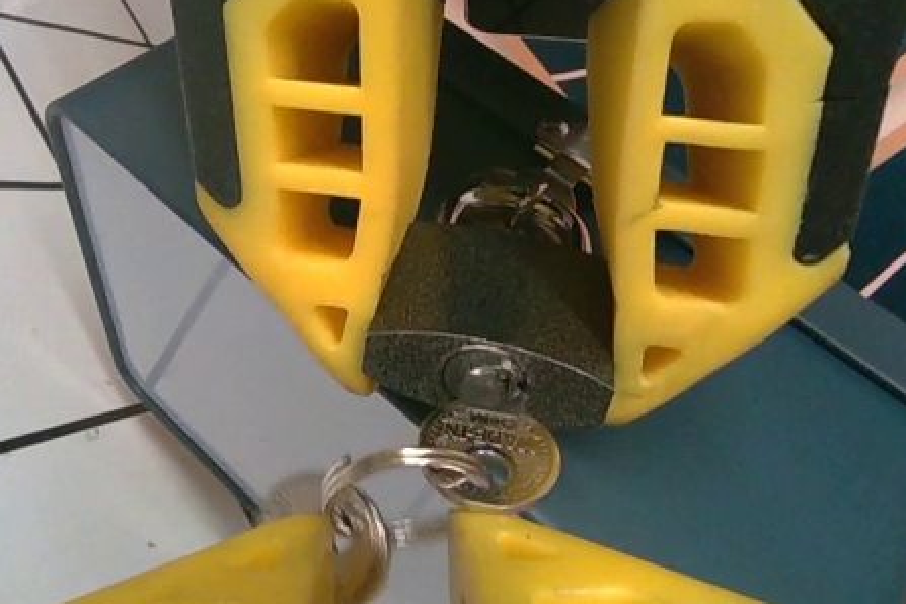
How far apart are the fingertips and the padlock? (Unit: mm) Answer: 31 mm.
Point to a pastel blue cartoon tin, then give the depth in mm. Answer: Pastel blue cartoon tin not visible.
